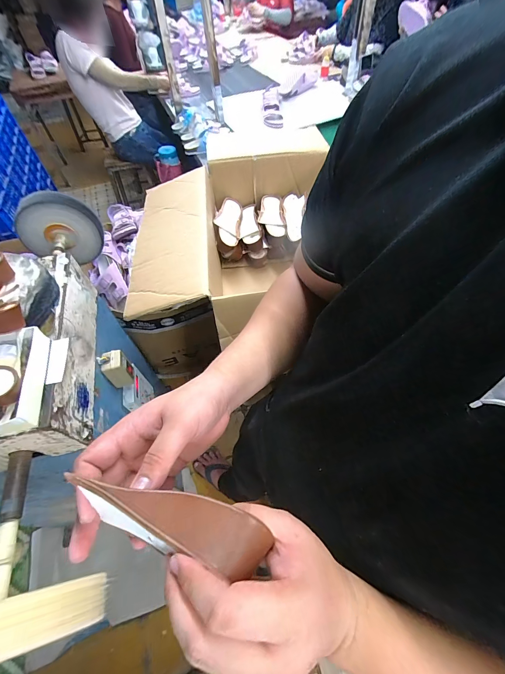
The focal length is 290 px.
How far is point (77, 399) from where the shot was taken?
592mm

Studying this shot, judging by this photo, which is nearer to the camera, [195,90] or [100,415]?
[100,415]

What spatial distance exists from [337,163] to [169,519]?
30.8 cm

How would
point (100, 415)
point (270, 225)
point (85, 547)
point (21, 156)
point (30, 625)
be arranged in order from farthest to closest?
point (21, 156) > point (270, 225) > point (100, 415) > point (30, 625) > point (85, 547)

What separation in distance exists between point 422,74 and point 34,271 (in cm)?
69.9

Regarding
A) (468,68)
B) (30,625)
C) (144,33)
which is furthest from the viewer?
(144,33)

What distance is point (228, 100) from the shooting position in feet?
5.672

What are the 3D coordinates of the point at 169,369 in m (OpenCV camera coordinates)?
(-0.433, 0.168, 1.519)

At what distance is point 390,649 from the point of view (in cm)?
22.7

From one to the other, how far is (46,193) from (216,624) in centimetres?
103.3

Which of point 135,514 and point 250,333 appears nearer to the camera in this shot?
point 135,514

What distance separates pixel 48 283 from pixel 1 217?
1.407 m

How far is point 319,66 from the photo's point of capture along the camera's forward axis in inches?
80.17

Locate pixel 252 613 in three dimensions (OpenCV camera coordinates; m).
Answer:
(0.000, 0.165, 0.174)

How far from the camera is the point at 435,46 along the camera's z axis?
0.176 metres

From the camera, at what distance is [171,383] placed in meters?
1.474

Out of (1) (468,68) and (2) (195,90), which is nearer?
(1) (468,68)

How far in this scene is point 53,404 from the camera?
0.522 metres

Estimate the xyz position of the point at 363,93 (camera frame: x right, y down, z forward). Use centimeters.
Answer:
(8.2, -17.9, 21.4)

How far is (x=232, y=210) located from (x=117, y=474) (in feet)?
2.686

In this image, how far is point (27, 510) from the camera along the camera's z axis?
0.887 metres

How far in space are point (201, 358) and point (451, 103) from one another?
1.491 metres

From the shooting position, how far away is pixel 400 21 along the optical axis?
1.566 m
